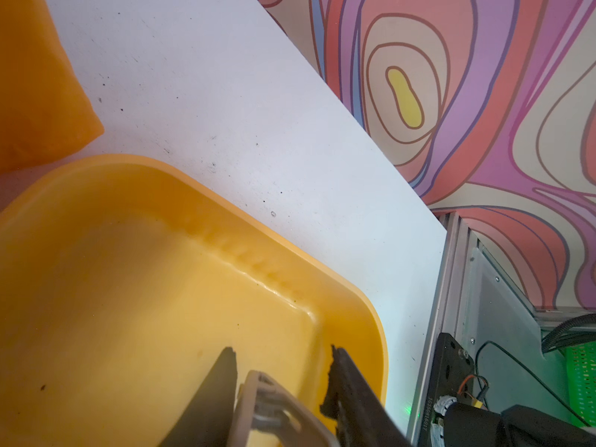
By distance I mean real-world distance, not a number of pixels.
A straight line from the point at (48, 150) to the point at (16, 208) would be 5.0 cm long.
A straight line from the point at (322, 346) to the point at (440, 54) would be 35.1 cm long.
A straight line from the point at (525, 419) to the point at (310, 89) would be 38.5 cm long.
The distance between the lens and the point at (16, 208) is 10.1 cm.
The camera is separated from the point at (322, 346) by 23.4 cm.
For the point at (167, 183) versus the point at (440, 54), closer to the camera is the point at (167, 183).
